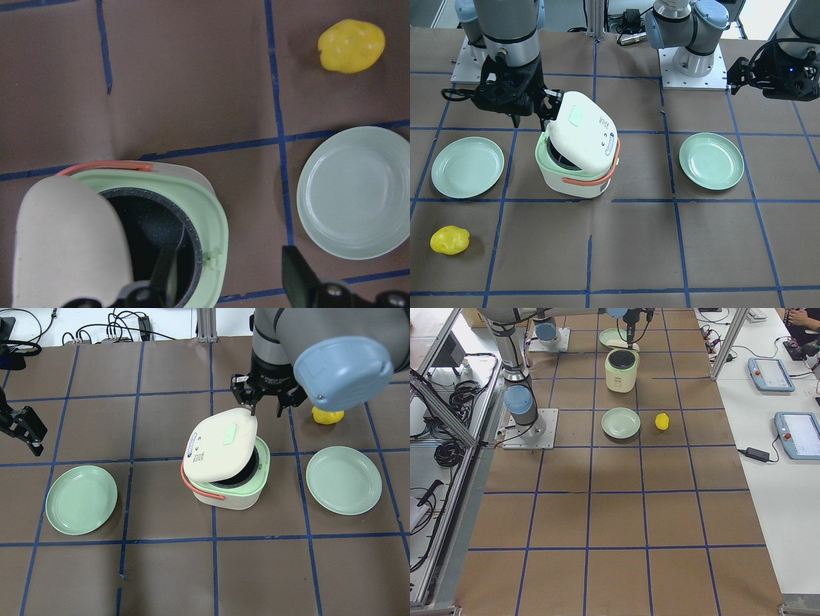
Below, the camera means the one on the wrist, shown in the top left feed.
Which way to the dark inner pot at (151, 225) from the tool tip, left or right?
left

How far in the gripper's pointing direction does the dark inner pot at (151, 225) lie beyond the fingertips (mm)? Digits only.
188

